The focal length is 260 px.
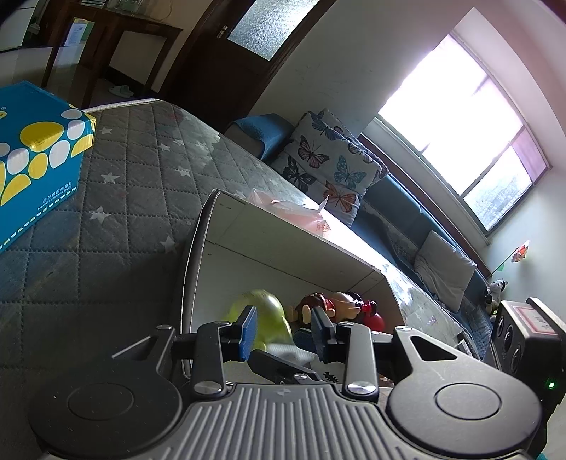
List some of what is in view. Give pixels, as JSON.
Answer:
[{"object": "blue patterned box", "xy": [35, 159]}]

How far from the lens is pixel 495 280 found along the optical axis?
2.094 metres

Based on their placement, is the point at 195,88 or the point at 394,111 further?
the point at 394,111

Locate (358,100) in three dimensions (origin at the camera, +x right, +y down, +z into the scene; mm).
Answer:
(551, -1101, 1681)

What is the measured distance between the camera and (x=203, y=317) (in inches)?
8.90

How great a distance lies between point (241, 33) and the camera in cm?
175.2

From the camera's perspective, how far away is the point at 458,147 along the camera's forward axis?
7.275 feet

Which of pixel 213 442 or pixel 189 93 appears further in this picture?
pixel 189 93

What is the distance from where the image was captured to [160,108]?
0.470 metres

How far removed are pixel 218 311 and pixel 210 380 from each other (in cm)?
18.2

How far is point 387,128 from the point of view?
2.243m

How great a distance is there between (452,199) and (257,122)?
2262 millimetres

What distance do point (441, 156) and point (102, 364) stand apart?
3028 millimetres

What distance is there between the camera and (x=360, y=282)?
377 millimetres

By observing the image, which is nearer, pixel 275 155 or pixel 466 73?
pixel 275 155

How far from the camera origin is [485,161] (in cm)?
217.4

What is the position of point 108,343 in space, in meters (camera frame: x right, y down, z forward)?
(-0.136, 0.073, 0.161)

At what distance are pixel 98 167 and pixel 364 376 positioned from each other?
0.355 meters
